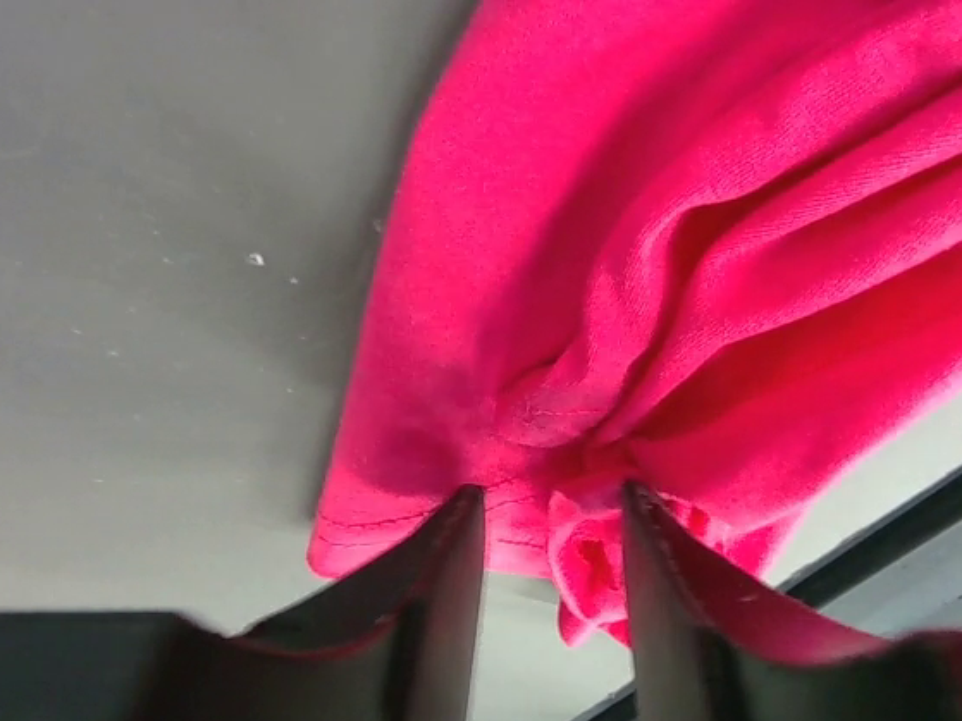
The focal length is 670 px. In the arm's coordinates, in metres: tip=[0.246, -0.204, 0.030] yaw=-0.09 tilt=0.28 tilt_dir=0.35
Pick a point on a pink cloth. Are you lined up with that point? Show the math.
Pink cloth: at (704, 240)
Going straight down, the gripper lands at: (551, 500)
Error right in the picture ≈ 0.027 m
Error up in the picture ≈ 0.062 m
Picture right, in the arm's axes = (cos(yaw), sin(yaw)) = (cos(-0.09), sin(-0.09)) = (0.996, -0.090)
Picture up, in the arm's axes = (-sin(yaw), cos(yaw)) = (0.090, 0.996)
Move = error right × picture right + error up × picture up = 0.027 × (0.996, -0.090) + 0.062 × (0.090, 0.996) = (0.032, 0.059) m
New position = tip + move = (0.246, -0.204) + (0.032, 0.059) = (0.278, -0.145) m
Distance to move = √(0.032² + 0.059²) = 0.067 m
Lined up (within 0.02 m)? 0.067 ≥ 0.02, so no
